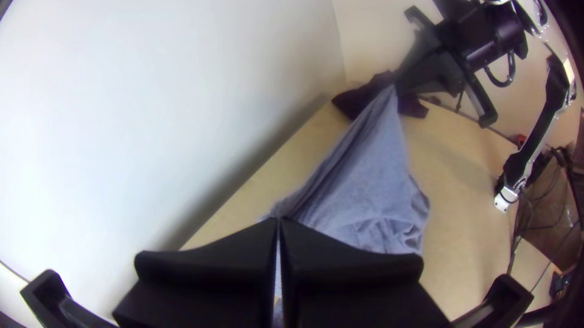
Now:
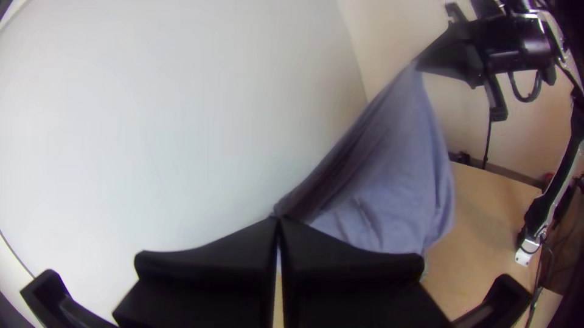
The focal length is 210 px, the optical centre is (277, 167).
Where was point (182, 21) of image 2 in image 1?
out of view
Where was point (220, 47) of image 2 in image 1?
out of view
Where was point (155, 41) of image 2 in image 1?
out of view
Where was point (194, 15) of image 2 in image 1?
out of view
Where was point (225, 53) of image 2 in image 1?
out of view
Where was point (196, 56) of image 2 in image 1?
out of view
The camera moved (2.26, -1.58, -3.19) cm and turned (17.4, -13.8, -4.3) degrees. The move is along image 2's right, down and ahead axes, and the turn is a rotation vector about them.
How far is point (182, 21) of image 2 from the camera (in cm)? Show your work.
In image 1: out of view, so can't triangulate
Depth ≈ 33.6 cm
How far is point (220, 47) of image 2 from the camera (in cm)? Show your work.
In image 1: out of view, so can't triangulate
Depth ≈ 37.9 cm
